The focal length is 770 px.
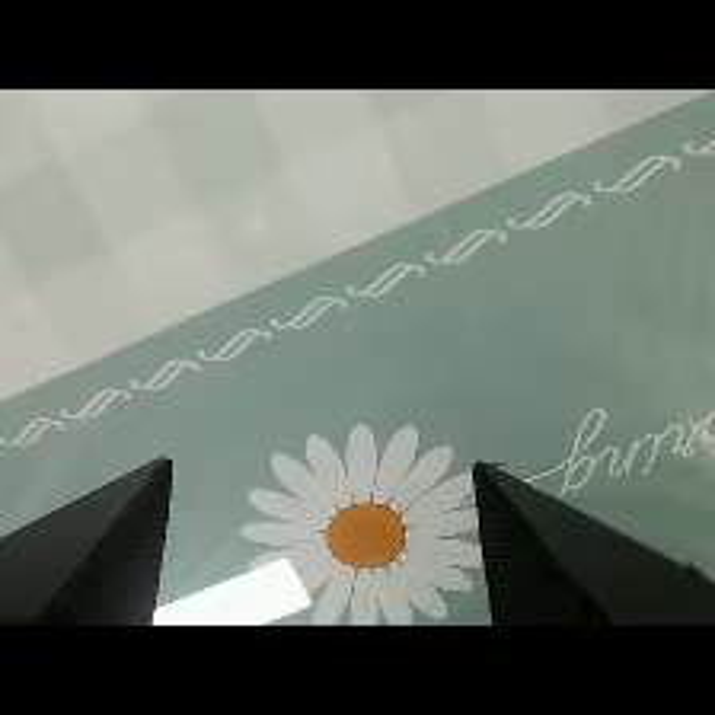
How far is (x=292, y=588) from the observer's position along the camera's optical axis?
0.38 m

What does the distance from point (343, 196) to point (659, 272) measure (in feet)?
0.44

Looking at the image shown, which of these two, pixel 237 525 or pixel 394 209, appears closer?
pixel 394 209

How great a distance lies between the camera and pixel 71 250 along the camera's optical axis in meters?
0.31

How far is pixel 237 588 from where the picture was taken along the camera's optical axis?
380 millimetres

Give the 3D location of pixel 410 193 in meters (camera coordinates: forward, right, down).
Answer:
(0.299, 0.030, -0.069)

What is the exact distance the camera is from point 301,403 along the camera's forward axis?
339mm

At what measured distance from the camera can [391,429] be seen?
13.54 inches

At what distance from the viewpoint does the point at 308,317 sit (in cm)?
32.2

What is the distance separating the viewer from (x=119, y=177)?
0.30 metres

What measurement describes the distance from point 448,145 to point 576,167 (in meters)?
0.05

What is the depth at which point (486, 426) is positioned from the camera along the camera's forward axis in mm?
344

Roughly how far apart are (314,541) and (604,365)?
15.6 centimetres

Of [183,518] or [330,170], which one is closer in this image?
[330,170]

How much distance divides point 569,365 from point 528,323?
28mm

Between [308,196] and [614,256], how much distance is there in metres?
0.13

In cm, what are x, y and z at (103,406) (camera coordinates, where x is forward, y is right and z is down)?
(33.9, -10.1, 1.6)

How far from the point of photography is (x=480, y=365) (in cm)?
33.1

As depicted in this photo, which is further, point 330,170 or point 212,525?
point 212,525

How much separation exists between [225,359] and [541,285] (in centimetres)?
13.6

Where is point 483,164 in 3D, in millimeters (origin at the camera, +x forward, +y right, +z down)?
(295, 58, -79)
